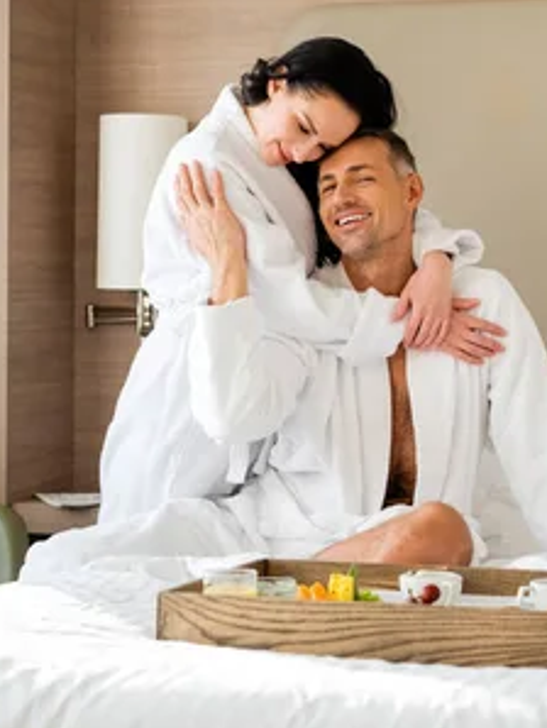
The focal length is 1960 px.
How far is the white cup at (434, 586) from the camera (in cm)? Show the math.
Edge pixels: (399, 588), (462, 588)
Real size: about 7.5 cm
Size in pixels = 462 - 399 = 63 px
Depth = focal length * real size / size in pixels = 1960 * 7.5 / 63 = 233.3 cm
